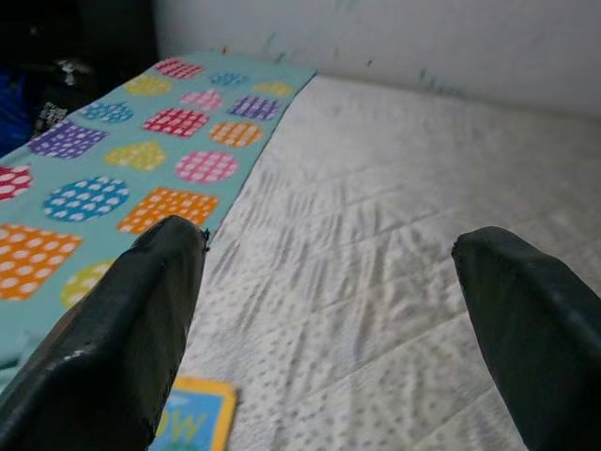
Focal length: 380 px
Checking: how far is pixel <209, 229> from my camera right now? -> Relative to the camera, pixel <209, 229> sits at a depth of 636 mm.
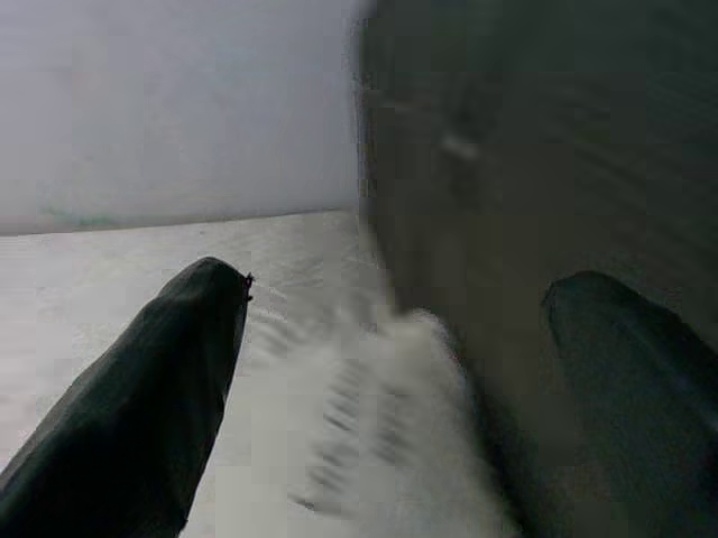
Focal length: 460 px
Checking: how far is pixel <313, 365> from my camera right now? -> Relative to the camera, pixel <313, 365> sits at a depth of 437 mm.
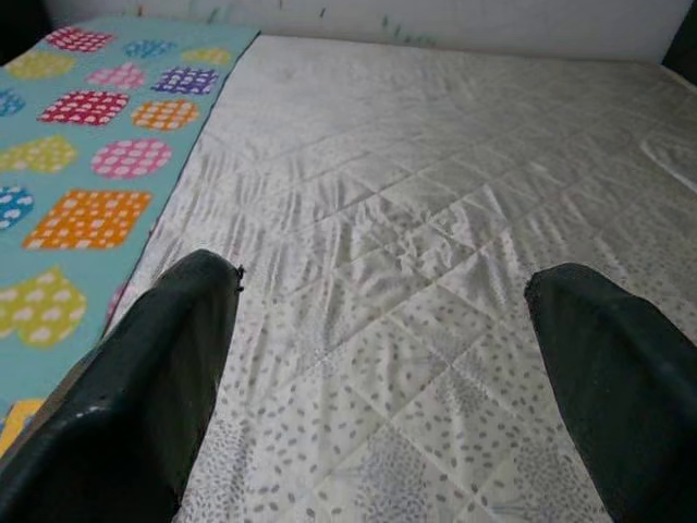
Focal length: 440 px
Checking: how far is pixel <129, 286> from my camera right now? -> Relative to the camera, pixel <129, 286> sits at a depth of 540 mm.
